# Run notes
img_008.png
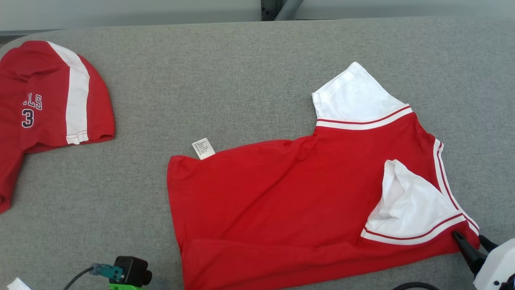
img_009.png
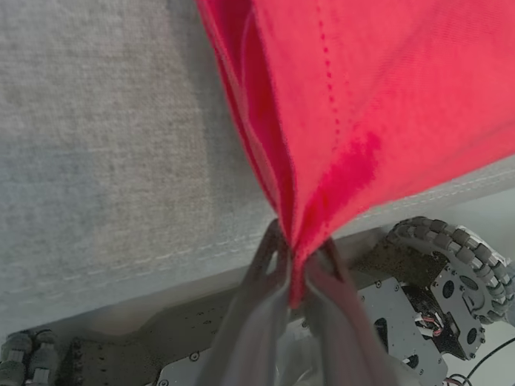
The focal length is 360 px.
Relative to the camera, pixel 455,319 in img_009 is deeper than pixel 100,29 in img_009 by 38.0 cm.
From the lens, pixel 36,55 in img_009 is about 8.5 cm away.
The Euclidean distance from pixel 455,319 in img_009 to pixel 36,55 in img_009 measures 54.0 cm.
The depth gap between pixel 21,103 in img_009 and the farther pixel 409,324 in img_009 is 37.3 cm.
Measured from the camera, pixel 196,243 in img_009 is 12.0 cm away.
